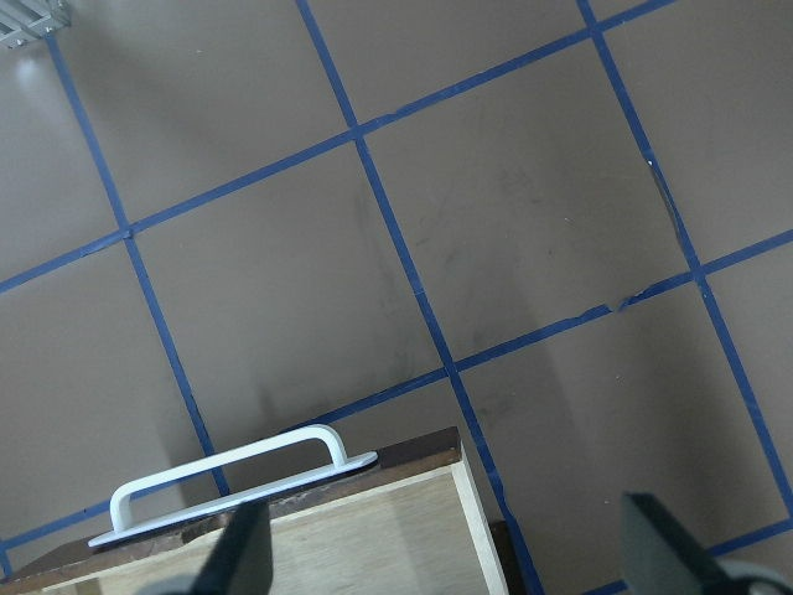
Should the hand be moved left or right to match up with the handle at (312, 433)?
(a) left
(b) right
a

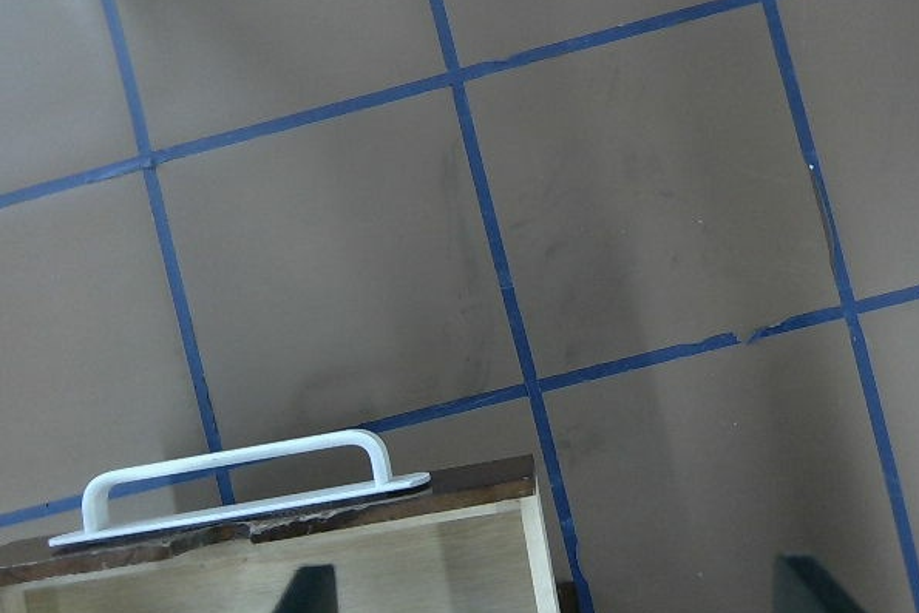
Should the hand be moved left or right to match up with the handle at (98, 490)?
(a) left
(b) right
a

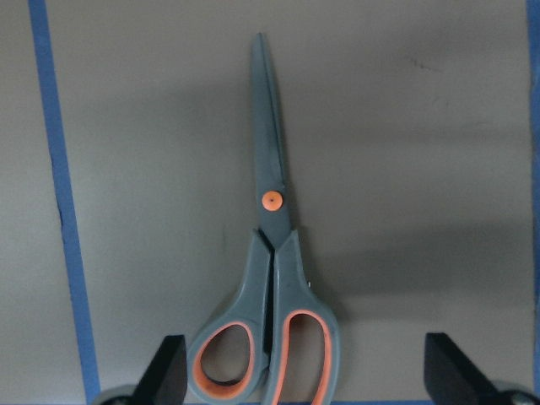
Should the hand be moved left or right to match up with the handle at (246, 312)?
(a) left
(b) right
a

